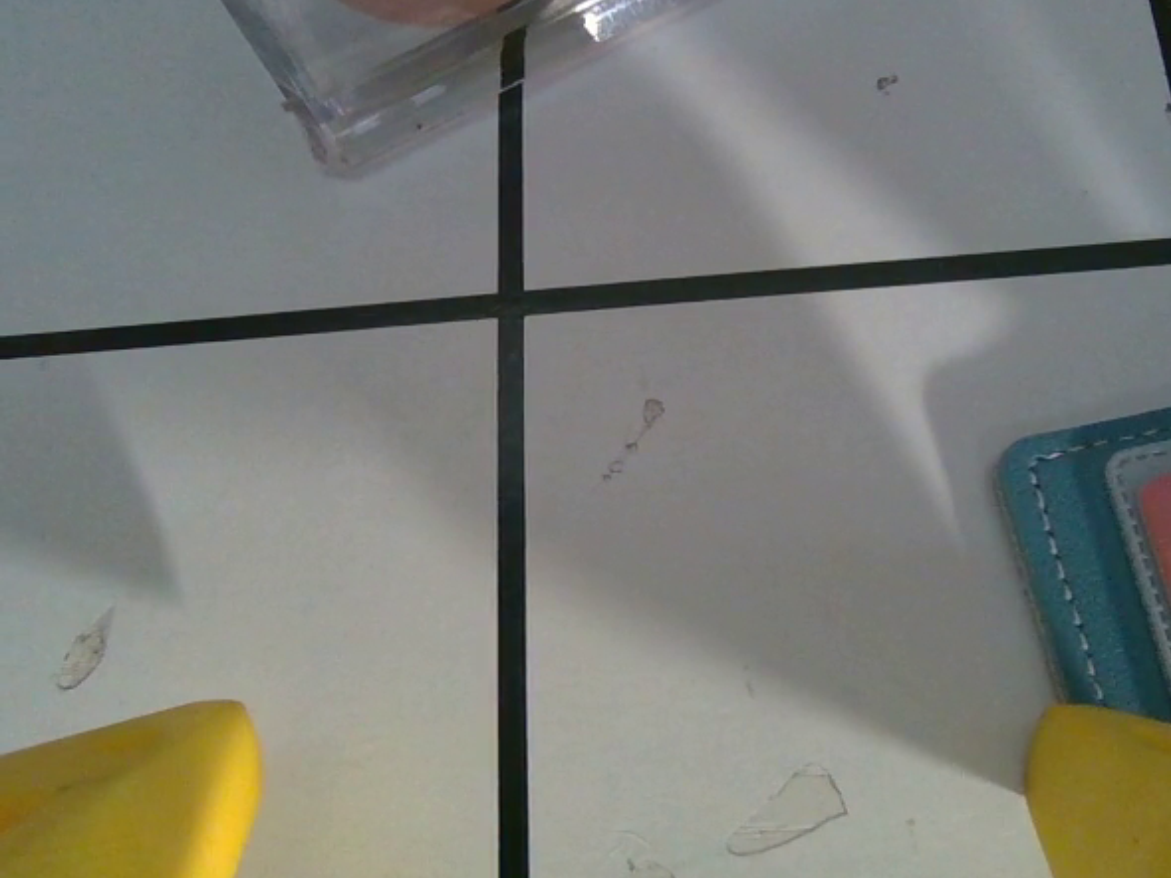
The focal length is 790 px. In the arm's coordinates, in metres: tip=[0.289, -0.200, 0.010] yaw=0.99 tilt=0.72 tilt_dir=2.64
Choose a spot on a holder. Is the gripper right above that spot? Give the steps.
Holder: at (1082, 573)
Where the gripper would land: (646, 738)
Error right in the picture: about 0.054 m
Error up in the picture: about 0.020 m
Picture right, in the arm's axes = (cos(yaw), sin(yaw)) = (cos(0.99), sin(0.99)) = (0.549, 0.836)
Picture up, in the arm's axes = (-sin(yaw), cos(yaw)) = (-0.836, 0.549)
Move = error right * picture right + error up * picture up = 0.054 * (0.549, 0.836) + 0.020 * (-0.836, 0.549) = (0.013, 0.056) m
Target = tip + move = (0.289, -0.200) + (0.013, 0.056) = (0.302, -0.144) m
Distance to move = sqrt(0.013^2 + 0.056^2) = 0.057 m
Lined up (within 0.02 m)? 0.057 >= 0.02, so no
